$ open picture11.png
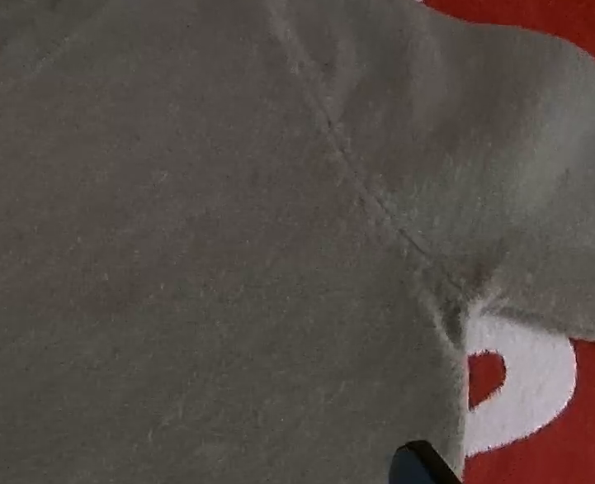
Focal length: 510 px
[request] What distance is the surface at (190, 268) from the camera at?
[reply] 19.5 cm.
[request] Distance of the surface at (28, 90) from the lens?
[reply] 22.0 cm.
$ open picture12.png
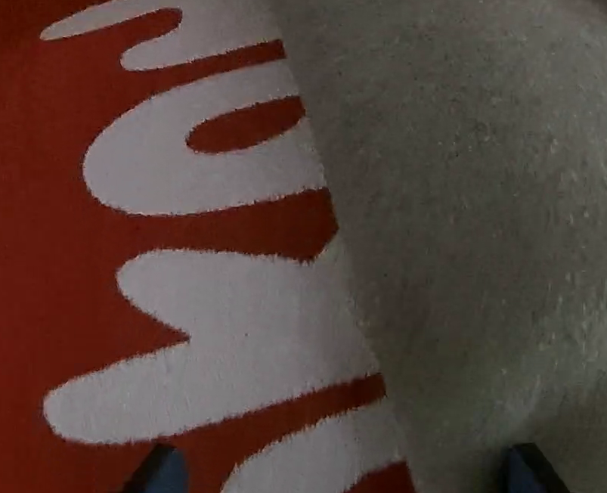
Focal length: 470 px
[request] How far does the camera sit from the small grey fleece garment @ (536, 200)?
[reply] 12.4 cm.
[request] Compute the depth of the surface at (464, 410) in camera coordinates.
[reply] 11.2 cm.
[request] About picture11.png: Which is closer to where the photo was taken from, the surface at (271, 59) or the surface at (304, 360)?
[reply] The surface at (304, 360).
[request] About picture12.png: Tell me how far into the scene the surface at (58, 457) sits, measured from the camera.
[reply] 13.4 cm.
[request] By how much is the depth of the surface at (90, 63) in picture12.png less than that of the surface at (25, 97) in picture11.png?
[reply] 3.3 cm.
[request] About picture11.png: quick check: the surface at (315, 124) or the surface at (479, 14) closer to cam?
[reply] The surface at (315, 124).
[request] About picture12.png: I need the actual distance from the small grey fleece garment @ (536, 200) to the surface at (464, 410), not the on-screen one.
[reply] 6.4 cm.
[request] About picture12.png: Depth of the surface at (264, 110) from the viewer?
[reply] 17.9 cm.
